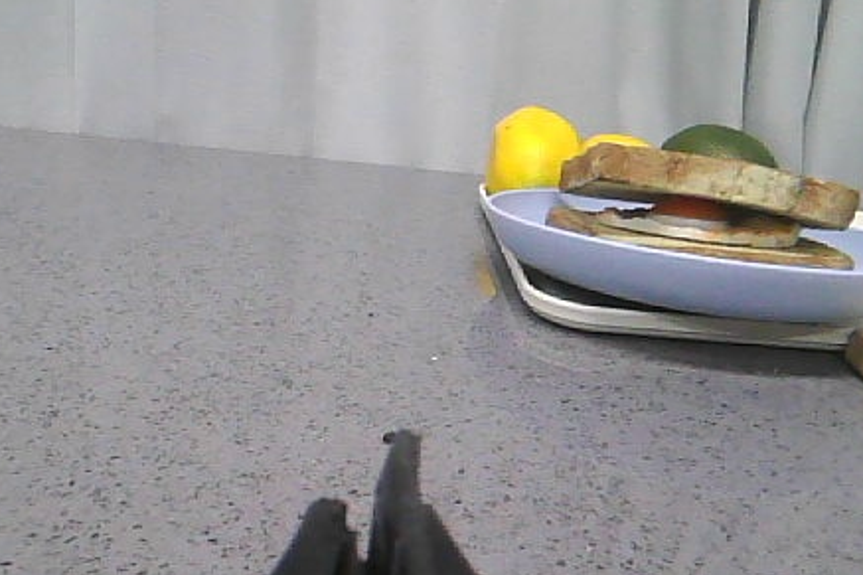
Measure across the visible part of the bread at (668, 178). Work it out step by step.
Actual size: about 14.6 cm
Edge pixels: (563, 164), (858, 204)
Size in the image = sqrt((858 - 563)^2 + (204 - 164)^2) = 298 px
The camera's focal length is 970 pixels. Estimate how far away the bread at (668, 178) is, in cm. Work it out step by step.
Depth = focal length * actual size / size in the image = 970 * 14.6 / 298 = 47.5 cm
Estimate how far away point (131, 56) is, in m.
0.746
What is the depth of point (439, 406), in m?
0.372
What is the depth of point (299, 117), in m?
0.770
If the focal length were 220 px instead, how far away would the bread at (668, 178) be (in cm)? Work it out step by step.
Depth = focal length * actual size / size in the image = 220 * 14.6 / 298 = 10.8 cm
